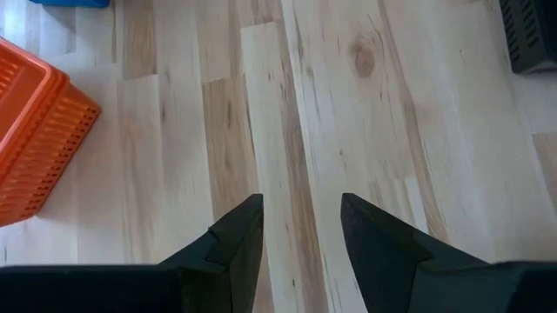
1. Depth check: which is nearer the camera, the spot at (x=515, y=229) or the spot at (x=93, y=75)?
The spot at (x=515, y=229) is closest.
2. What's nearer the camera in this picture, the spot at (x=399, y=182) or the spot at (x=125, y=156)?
The nearer one is the spot at (x=399, y=182).
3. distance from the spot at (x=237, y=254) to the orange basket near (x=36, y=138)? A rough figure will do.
I get 260 mm.
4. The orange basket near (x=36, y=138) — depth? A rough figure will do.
Depth: 231 mm.
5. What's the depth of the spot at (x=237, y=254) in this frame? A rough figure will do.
Somewhere near 61 mm.
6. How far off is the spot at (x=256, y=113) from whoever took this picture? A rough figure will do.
Close to 263 mm.
